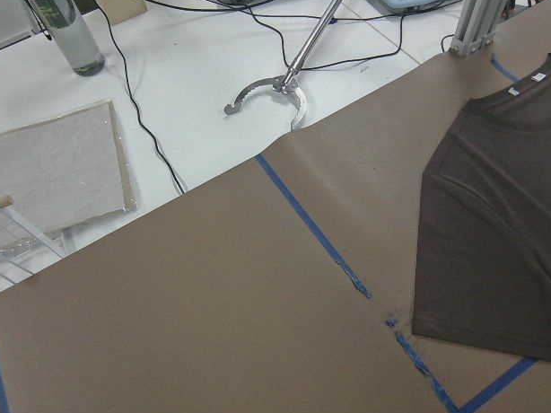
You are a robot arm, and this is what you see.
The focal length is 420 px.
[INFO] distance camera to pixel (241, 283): 50 cm
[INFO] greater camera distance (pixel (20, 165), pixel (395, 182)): pixel (20, 165)
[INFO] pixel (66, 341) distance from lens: 49 cm
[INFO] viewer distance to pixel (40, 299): 52 cm
